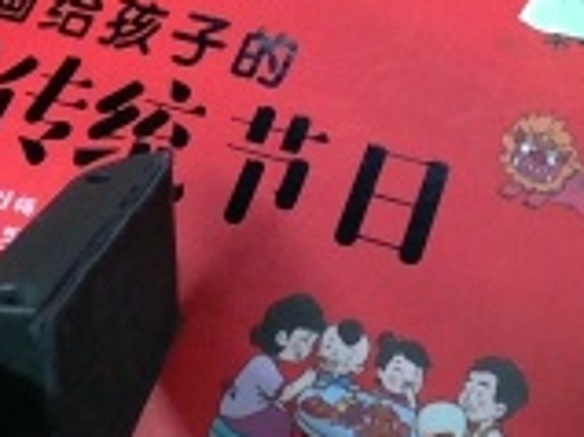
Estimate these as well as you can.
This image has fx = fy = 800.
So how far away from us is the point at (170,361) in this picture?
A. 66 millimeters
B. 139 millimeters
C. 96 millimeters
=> C.
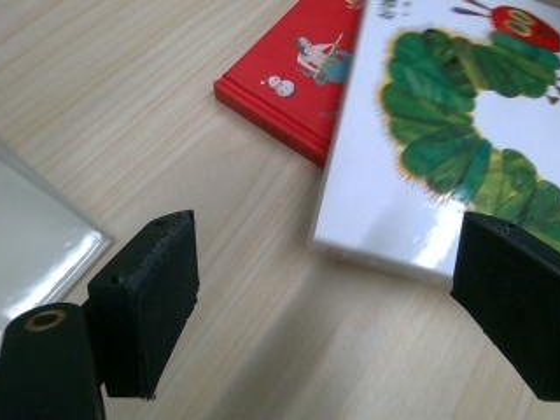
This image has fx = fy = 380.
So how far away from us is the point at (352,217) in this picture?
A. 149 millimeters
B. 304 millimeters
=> A.
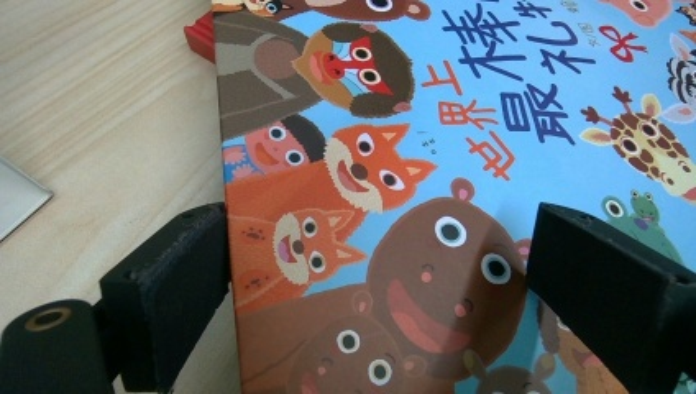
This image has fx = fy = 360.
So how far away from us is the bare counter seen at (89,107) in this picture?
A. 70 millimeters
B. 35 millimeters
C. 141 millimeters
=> C.
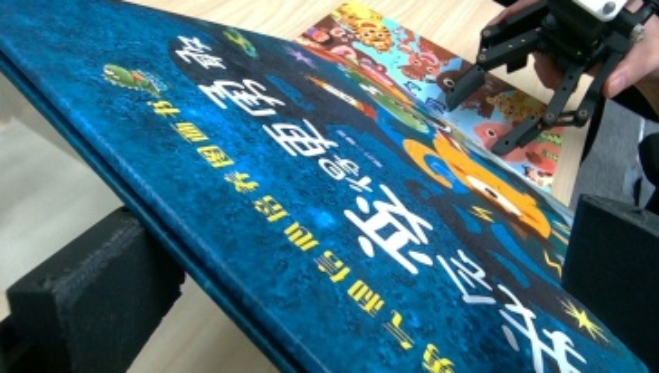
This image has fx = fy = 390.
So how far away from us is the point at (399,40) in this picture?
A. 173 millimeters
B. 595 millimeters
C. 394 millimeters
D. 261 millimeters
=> C.
